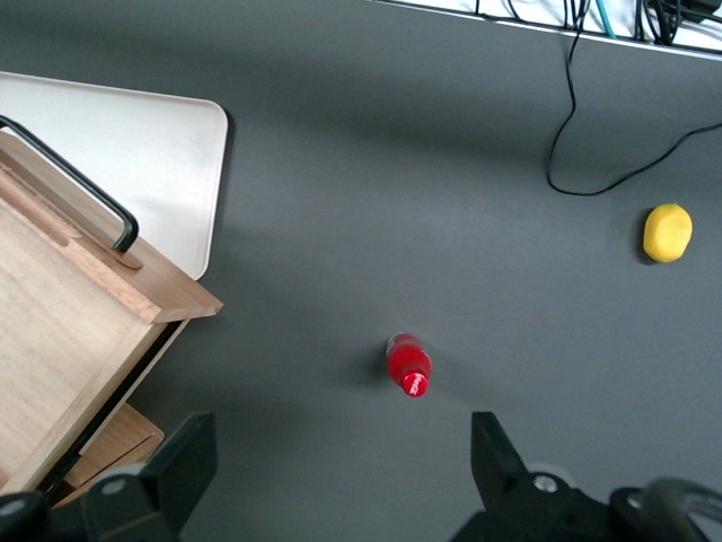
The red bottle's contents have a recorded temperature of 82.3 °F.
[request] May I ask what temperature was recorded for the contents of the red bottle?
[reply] 82.3 °F
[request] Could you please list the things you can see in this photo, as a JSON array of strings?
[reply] ["wooden box-like cabinet with a black handle", "white tray", "red bottle", "yellow lemon-like object", "black cable", "black gripper fingers"]
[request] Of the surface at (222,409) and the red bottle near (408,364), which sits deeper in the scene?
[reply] the surface at (222,409)
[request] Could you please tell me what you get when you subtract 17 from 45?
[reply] Subtracting 17 from 45 gives 28.
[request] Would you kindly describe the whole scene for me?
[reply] A wooden cabinet-like box with a black handle stands at the left, partly over a white tray, on a grey surface. A small red bottle lies near the middle and a yellow, lemon-like object is at the right. Dark cables run along the top, and black gripper parts show at the bottom.
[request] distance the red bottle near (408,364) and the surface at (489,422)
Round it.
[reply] approximately 0.36 metres
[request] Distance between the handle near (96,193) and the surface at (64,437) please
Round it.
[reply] approximately 0.21 metres
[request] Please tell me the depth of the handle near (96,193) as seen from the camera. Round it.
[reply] approximately 0.37 metres
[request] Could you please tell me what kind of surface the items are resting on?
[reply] They are resting on a plain, smooth grey surface.
